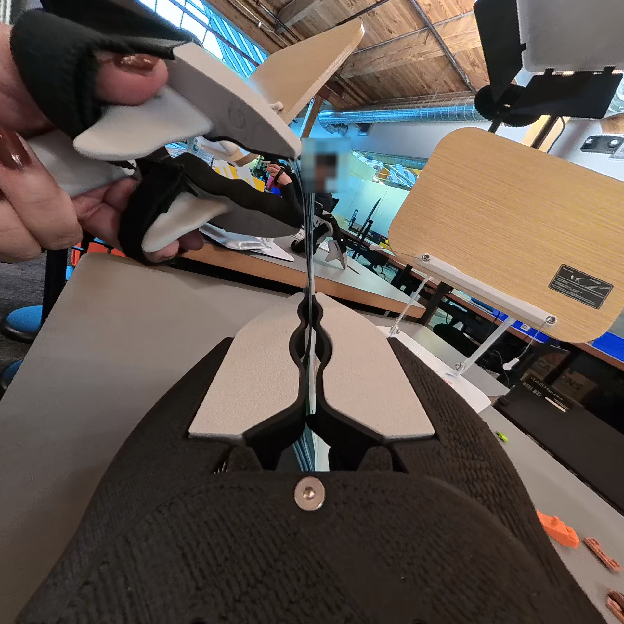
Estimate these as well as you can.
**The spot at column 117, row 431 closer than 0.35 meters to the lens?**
Yes

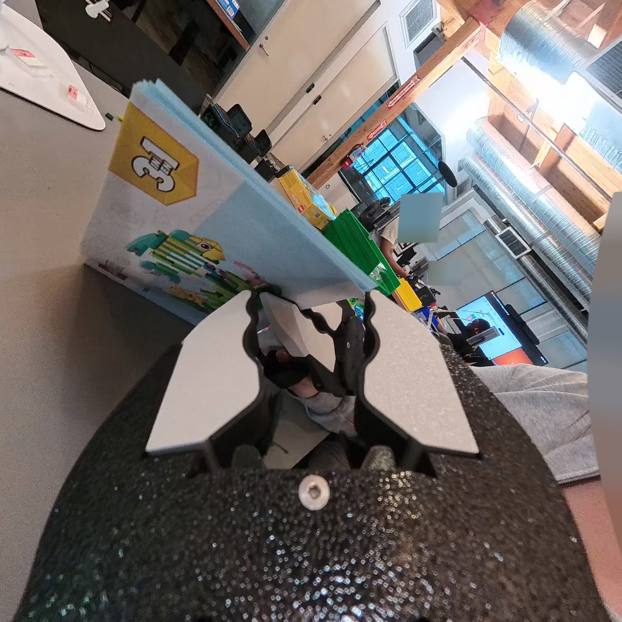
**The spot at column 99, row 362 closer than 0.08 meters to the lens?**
No

